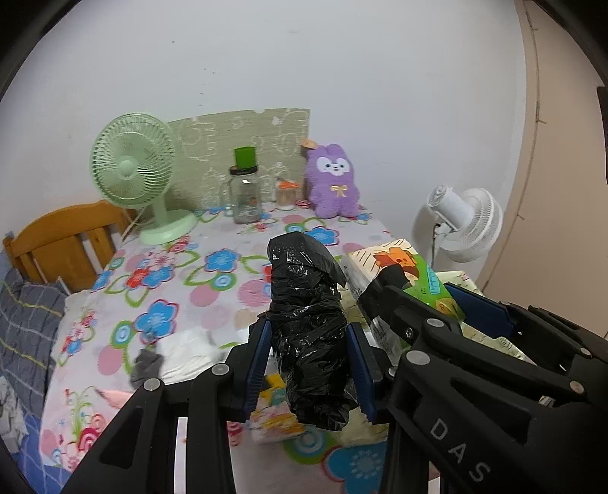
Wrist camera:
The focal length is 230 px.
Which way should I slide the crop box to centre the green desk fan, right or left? left
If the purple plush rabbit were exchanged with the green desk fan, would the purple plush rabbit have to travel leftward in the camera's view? yes
